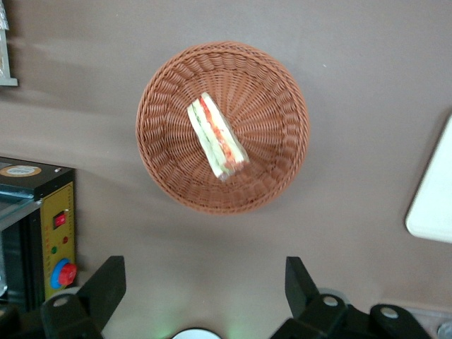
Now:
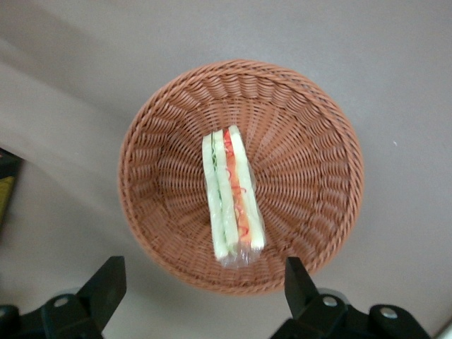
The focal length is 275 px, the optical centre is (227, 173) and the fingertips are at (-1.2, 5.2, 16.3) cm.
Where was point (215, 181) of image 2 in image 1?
[202, 132]
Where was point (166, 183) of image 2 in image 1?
[174, 150]
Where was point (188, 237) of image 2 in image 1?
[202, 184]
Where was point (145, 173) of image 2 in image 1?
[158, 147]
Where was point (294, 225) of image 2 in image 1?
[274, 150]
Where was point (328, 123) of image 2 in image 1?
[265, 67]
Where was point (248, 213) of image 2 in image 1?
[228, 142]
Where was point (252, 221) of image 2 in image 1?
[232, 146]
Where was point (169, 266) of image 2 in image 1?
[194, 205]
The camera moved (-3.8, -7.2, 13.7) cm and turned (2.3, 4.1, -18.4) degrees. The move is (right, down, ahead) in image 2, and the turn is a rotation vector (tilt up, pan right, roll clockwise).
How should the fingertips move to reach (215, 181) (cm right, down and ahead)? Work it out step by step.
Match in image 1: (202, 132)
Lens distortion: small
With the camera's turn undone = (202, 132) rotated by (-2.3, -4.1, 18.4) degrees = (195, 134)
Parallax in y = 134 − 181 = -47 px
Pixels from centre = 134 − 173 = -39 px
Depth = (focal length × move down − pixels from centre × move ahead) / parallax = (275 × (-7.2) − (-39) × 13.7) / (-47) = (-1980 − (-534.3)) / (-47) = -1445.7 / (-47) = 30.8 cm
Right of the camera = (x − centre x) × depth / focal length = (215 − 227) × 30.8 / 275 = -1.3 cm
Down from the camera = (y − centre y) × depth / focal length = (181 − 173) × 30.8 / 275 = 0.9 cm
From the fingertips = (right, down, depth) − fingertips = (-1.3, 0.9, 30.8) − (-1.2, 5.2, 16.3) = (-0.1, -4.3, 14.5) cm
Is that point where the fingertips would close? no
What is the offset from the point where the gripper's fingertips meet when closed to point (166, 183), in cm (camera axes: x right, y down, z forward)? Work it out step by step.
Match in image 1: (174, 150)
Lens distortion: small
With the camera's turn undone = (174, 150) rotated by (-2.3, -4.1, 18.4) degrees = (162, 142)
Parallax in y = 142 − 183 = -41 px
Pixels from centre = 142 − 173 = -31 px
Depth = (focal length × move down − pixels from centre × move ahead) / parallax = (275 × (-7.2) − (-31) × 13.7) / (-41) = (-1980 − (-424.7)) / (-41) = -1555.3 / (-41) = 37.9 cm
Right of the camera = (x − centre x) × depth / focal length = (166 − 227) × 37.9 / 275 = -8.4 cm
Down from the camera = (y − centre y) × depth / focal length = (183 − 173) × 37.9 / 275 = 1.4 cm
From the fingertips = (right, down, depth) − fingertips = (-8.4, 1.4, 37.9) − (-1.2, 5.2, 16.3) = (-7.2, -3.8, 21.6) cm
Is that point where the fingertips would close? no
